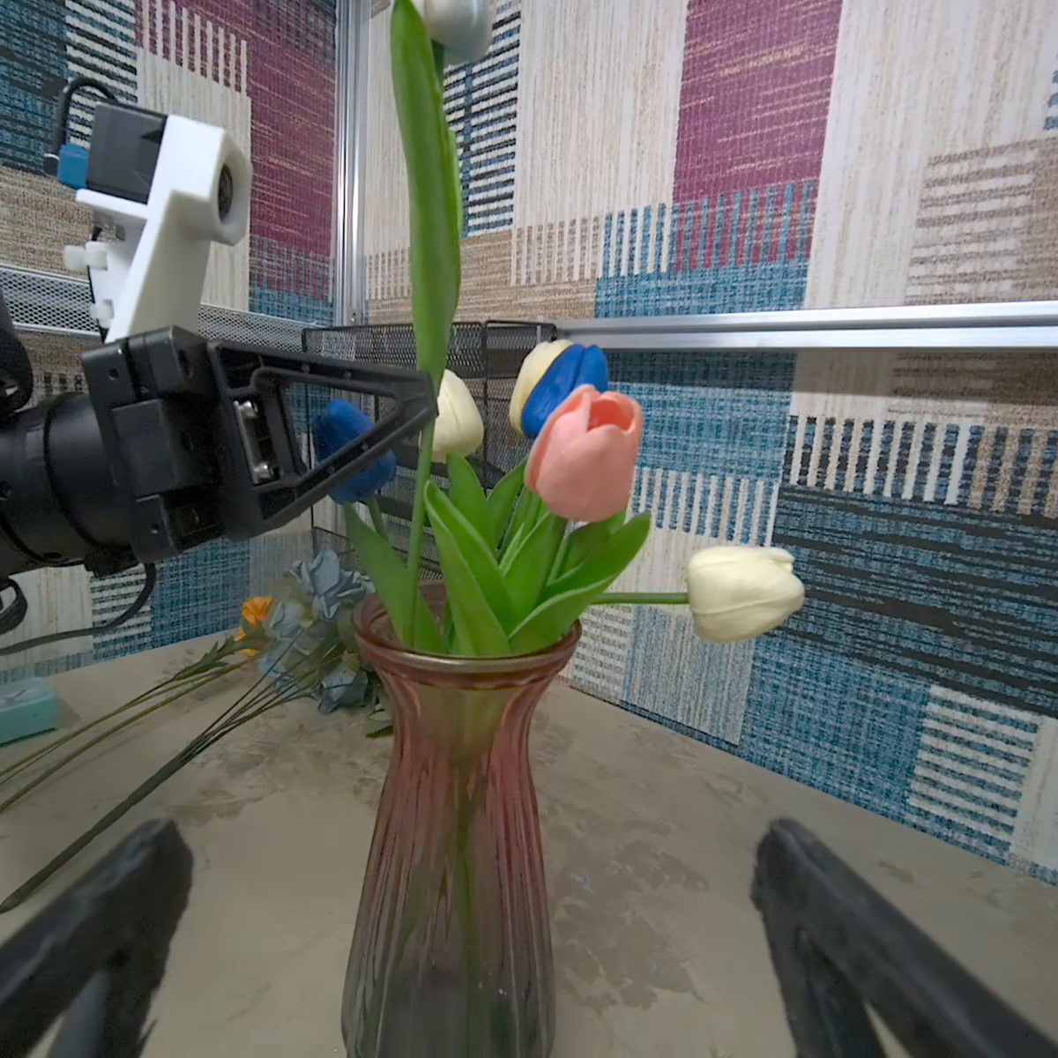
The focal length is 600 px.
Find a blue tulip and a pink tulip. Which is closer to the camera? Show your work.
Blue tulip: at (582, 365), depth: about 23.9 cm
Pink tulip: at (582, 460), depth: about 17.6 cm
Compare the depths: 17.6 < 23.9
Answer: pink tulip
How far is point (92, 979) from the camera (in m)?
0.07
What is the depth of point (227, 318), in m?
0.76
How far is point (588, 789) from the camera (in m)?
0.52
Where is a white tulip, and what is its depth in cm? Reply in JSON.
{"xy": [741, 582], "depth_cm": 22.6}
